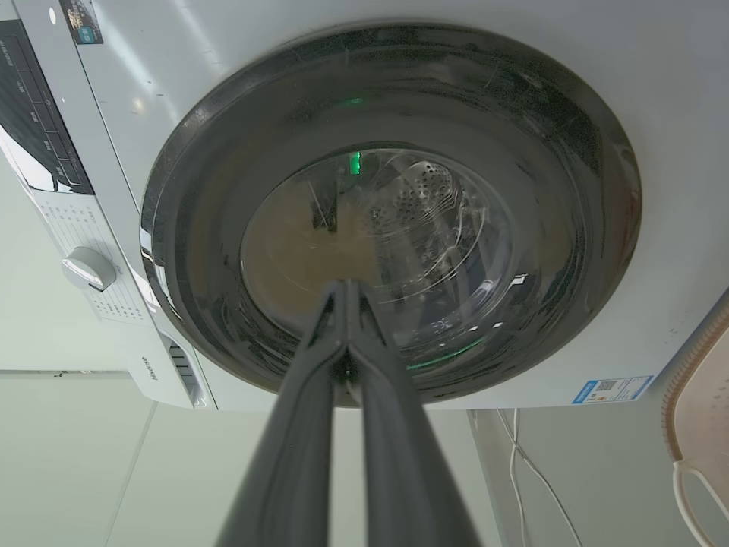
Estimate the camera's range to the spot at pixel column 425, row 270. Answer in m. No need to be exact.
0.48
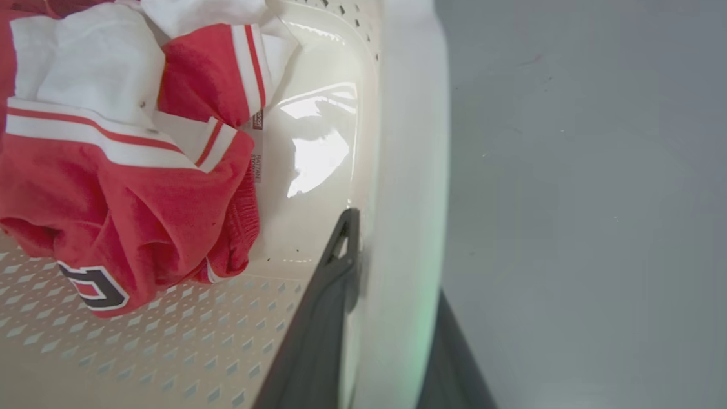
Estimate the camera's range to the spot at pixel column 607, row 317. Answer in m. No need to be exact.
0.24
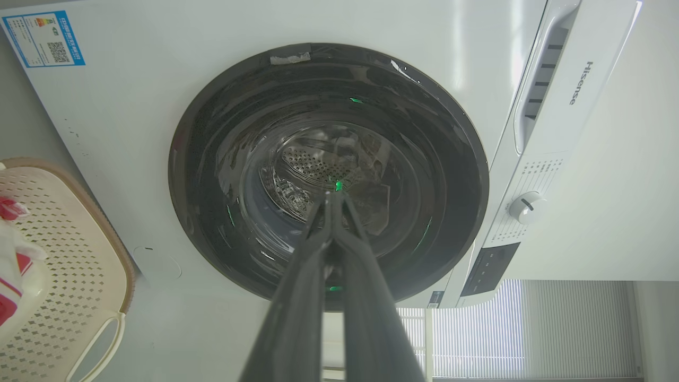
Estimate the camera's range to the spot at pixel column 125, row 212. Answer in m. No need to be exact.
0.50
